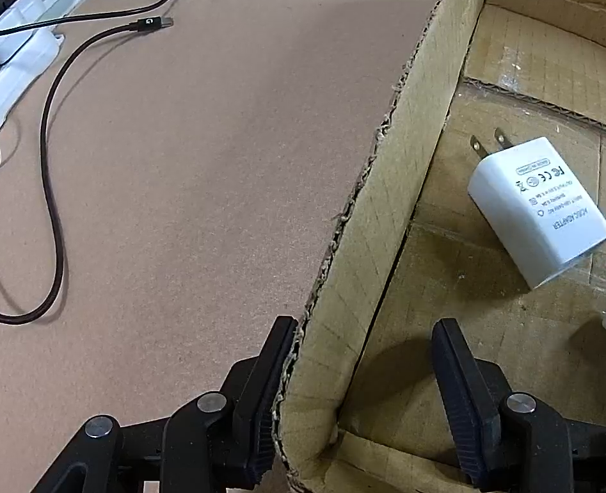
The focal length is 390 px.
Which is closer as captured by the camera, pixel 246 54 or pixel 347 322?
pixel 347 322

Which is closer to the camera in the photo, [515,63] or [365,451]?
[365,451]

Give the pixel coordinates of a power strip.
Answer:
[0, 43]

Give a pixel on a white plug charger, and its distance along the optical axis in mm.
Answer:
(541, 210), 112 mm

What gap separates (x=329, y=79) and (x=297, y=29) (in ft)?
0.159

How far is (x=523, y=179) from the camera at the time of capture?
117 millimetres

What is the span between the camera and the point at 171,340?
0.482 feet

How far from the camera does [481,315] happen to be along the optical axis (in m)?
0.126

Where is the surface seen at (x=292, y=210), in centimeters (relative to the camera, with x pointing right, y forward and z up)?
(-0.4, 15.9, 1.4)

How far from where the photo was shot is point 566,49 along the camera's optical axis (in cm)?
16.5

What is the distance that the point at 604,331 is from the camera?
0.375 ft

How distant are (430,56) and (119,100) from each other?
17.7 cm

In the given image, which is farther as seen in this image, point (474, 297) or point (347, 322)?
point (474, 297)

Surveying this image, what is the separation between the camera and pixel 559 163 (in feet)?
0.390

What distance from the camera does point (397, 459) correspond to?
0.111 metres

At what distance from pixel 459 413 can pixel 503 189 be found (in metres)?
0.076

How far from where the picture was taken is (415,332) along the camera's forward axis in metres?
0.128

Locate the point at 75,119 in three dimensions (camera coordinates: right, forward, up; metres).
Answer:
(-0.143, 0.205, 0.074)

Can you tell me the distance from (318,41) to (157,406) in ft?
0.635
